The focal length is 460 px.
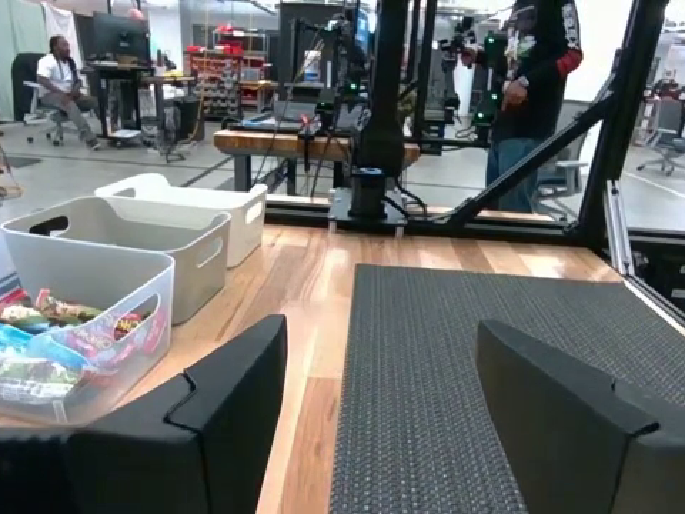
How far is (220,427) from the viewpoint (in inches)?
2.57

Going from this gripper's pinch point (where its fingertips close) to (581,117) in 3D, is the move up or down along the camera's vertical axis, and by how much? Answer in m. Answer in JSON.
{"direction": "up", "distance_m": 0.232}

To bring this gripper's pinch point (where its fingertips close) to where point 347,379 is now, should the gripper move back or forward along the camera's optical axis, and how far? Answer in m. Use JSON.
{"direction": "forward", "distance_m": 0.292}

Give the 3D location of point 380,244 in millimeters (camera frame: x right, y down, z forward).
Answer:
(58, -19, 713)

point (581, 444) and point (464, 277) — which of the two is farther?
point (464, 277)

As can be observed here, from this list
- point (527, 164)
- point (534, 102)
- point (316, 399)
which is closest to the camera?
point (316, 399)

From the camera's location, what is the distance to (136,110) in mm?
4489

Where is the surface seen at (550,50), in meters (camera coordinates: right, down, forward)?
(0.796, -0.790, 1.751)

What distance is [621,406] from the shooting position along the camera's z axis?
2.50 inches

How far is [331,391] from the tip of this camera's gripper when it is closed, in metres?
0.290

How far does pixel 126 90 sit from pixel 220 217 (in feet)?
15.079

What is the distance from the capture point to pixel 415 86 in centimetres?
179.0

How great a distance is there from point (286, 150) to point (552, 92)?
1076 millimetres

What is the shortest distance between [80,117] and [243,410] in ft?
16.816

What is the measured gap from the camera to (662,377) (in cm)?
42.0

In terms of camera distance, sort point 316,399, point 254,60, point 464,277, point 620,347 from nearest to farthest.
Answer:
point 316,399 → point 620,347 → point 464,277 → point 254,60

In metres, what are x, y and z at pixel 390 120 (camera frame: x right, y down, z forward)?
(0.072, -0.203, 0.690)

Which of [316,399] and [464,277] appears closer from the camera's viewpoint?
[316,399]

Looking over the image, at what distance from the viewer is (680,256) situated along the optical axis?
29.82 inches

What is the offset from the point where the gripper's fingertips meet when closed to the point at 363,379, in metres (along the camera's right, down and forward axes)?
(0.006, 0.086, 0.293)

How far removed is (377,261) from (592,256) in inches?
13.68

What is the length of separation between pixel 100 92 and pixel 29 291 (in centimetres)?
460.5

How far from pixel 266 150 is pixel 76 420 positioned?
1459mm

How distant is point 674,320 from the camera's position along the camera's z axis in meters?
0.524

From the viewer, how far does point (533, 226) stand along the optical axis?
0.789m

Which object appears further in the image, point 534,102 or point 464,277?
point 534,102

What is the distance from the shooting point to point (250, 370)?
0.253ft
